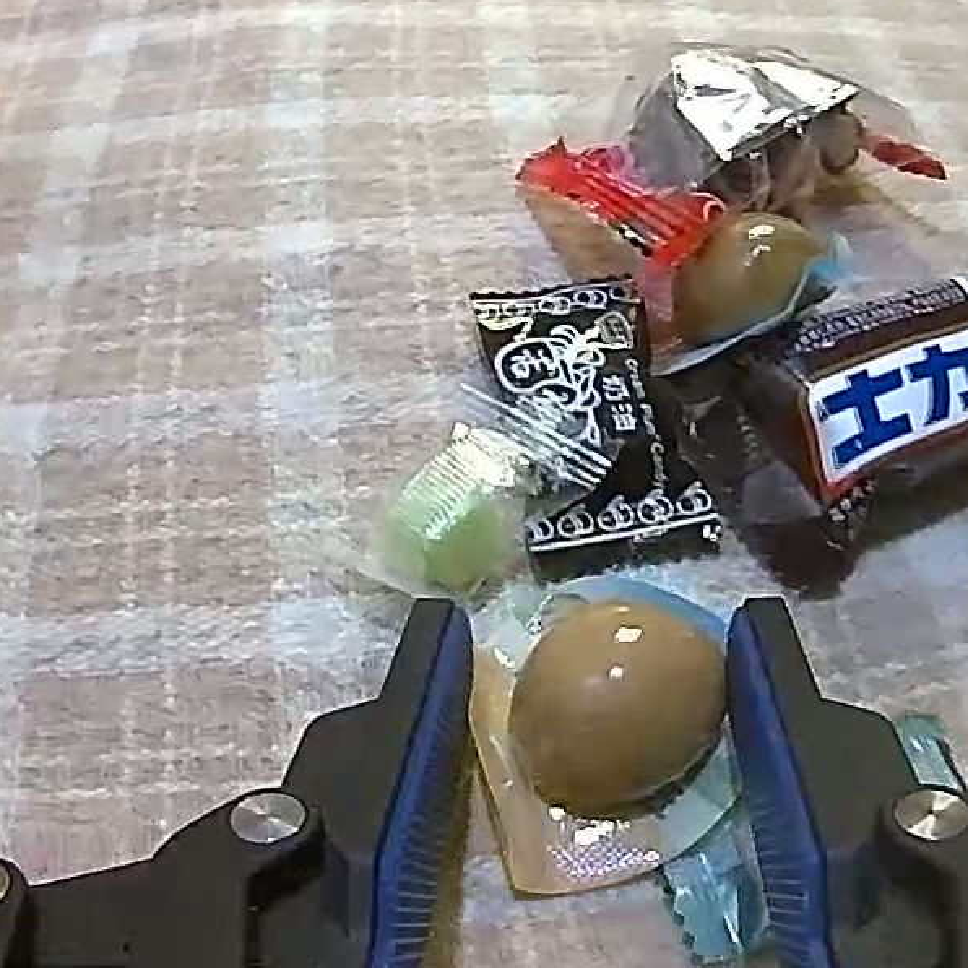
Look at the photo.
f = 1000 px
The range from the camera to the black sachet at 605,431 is 5.8 inches.
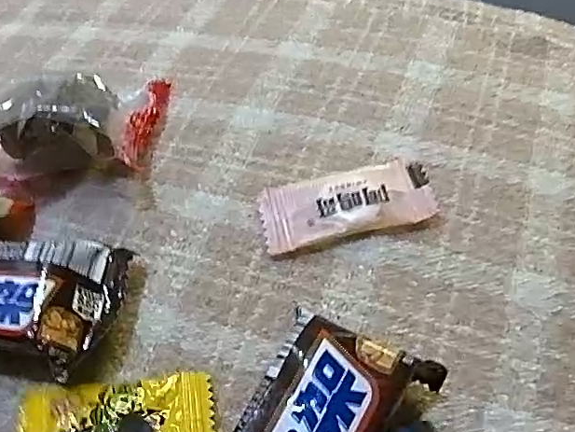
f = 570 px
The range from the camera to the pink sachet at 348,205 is 6.2 inches.
